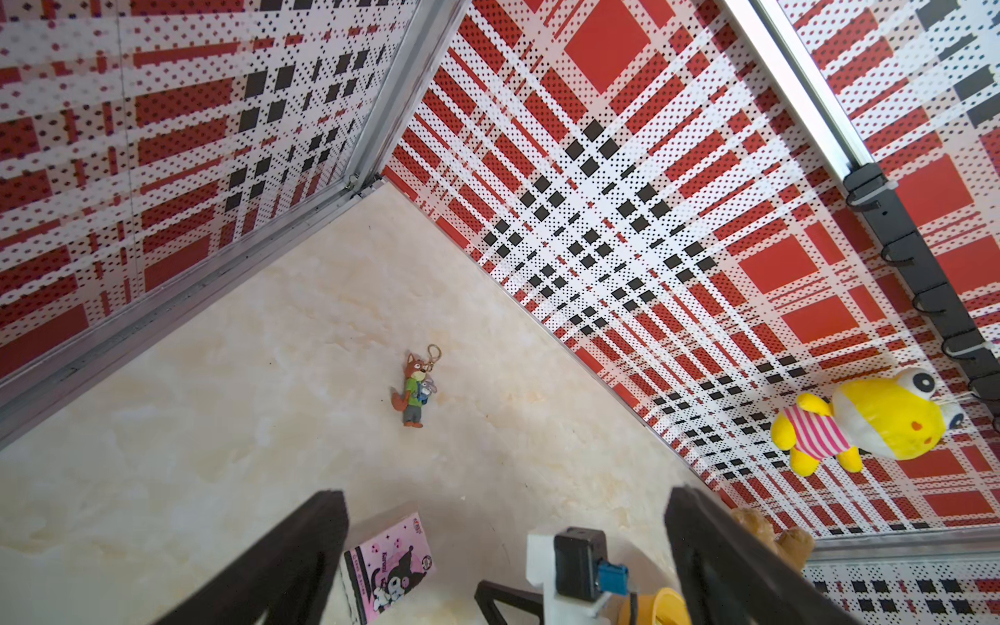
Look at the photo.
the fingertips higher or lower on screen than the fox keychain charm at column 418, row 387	lower
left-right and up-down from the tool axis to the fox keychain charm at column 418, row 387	left by 4.0 in, down by 7.1 in
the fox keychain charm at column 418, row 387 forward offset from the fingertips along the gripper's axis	10.7 in
